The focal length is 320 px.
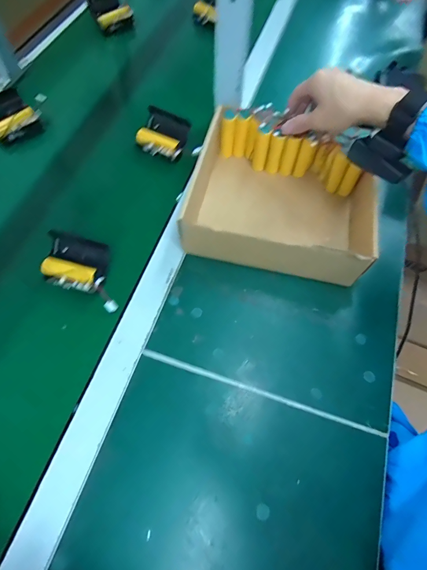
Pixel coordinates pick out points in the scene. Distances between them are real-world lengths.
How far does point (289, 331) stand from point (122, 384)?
21.4 centimetres

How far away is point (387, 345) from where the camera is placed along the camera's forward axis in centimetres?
40.7

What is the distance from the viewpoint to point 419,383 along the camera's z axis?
0.818 m

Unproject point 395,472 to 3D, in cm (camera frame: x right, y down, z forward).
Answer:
(19.6, 20.3, 34.8)

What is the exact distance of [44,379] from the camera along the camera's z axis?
20.50 inches

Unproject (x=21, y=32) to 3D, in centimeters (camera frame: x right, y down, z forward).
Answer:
(-48.2, -63.5, 81.1)

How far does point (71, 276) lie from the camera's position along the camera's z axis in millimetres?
414

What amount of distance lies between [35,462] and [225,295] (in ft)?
1.115

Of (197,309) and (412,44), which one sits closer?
(197,309)

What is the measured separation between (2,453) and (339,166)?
1.979ft

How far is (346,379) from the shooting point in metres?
0.390

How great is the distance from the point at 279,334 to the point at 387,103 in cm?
28.4

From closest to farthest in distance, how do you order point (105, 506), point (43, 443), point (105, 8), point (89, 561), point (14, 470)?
point (89, 561)
point (105, 506)
point (14, 470)
point (43, 443)
point (105, 8)

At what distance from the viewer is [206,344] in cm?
39.7

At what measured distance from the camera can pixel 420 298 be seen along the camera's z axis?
2.578 feet

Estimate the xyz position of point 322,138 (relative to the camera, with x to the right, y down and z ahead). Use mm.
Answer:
(152, -205, 450)

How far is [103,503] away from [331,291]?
0.372 m

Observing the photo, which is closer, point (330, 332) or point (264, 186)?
point (330, 332)

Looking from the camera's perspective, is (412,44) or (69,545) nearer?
(69,545)

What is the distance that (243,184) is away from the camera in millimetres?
503

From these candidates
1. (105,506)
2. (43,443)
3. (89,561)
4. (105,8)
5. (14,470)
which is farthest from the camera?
(105,8)

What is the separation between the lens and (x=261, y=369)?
0.389 metres

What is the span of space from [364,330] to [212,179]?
31.3 cm
